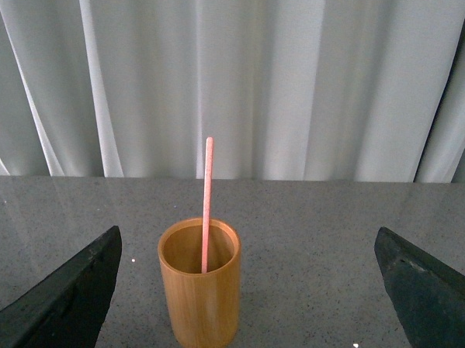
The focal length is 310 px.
Query: How far ahead of the fingertips is the pink chopstick at pixel (209, 162), measured along the gripper's pointing direction, in centimeters? Return JSON.
Result: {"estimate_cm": 21.4}
Query: What's the horizontal offset of the pink chopstick at pixel (209, 162) from the tool tip in this view, in centimeters? Return JSON. Positive means right.
Result: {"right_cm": -1.7}
